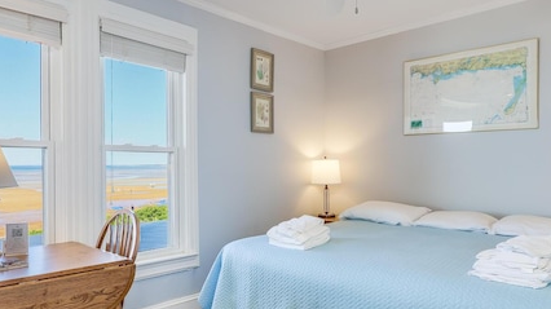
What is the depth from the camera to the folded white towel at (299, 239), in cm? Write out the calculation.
Edge pixels: (267, 239), (329, 237)
Real size across the line of sight ≈ 36.1 cm
Size in the image = √((329 - 267)² + (239 - 237)²) = 62 px
Focal length ≈ 410 px
Distance from the camera = focal length · real size / size in the image = 410 · 36.1 / 62 = 238.7 cm
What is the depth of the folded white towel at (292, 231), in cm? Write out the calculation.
Edge pixels: (268, 237), (322, 219)
Real size across the line of sight ≈ 33.4 cm
Size in the image = √((322 - 268)² + (237 - 219)²) = 57 px
Distance from the camera = focal length · real size / size in the image = 410 · 33.4 / 57 = 240.2 cm
